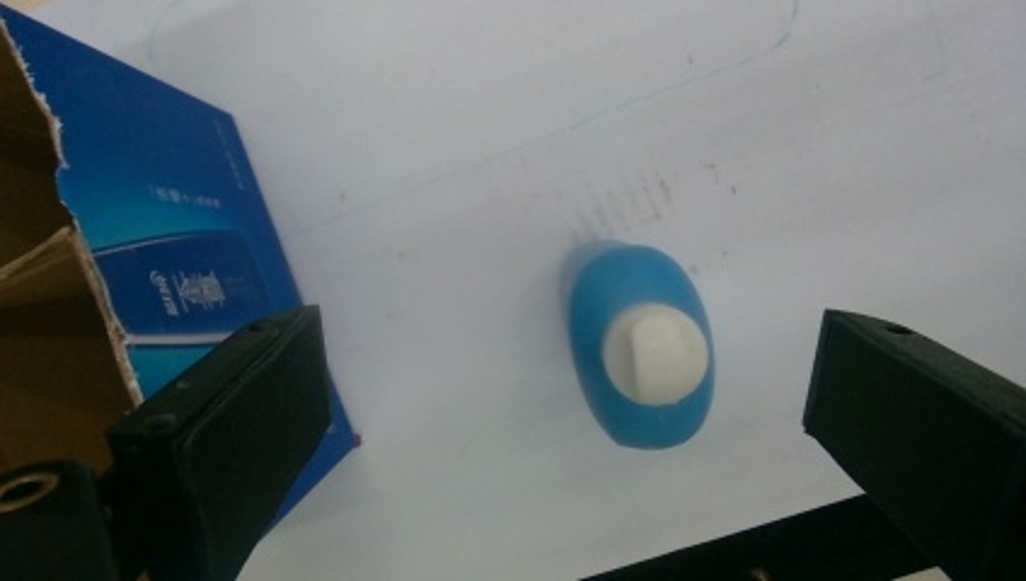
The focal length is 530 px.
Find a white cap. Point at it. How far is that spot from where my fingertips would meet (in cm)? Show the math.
Where the fingertips would meet: pixel (558, 326), depth ≈ 11.4 cm
White cap: pixel (656, 347), depth ≈ 16.8 cm
Forward = object depth − fingertip depth = 16.8 − 11.4 = 5.4 cm
Right of the fingertips ≈ 3.6 cm
Down from the fingertips ≈ 1.0 cm
Straight-line distance = √(forward² + right² + down²) = √(5.4² + 3.6² + 1.0²) = 6.6 cm
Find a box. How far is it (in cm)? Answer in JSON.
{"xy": [143, 267], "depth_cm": 22.1}
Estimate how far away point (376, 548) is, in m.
0.370
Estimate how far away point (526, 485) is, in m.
0.362
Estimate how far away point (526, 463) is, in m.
0.361
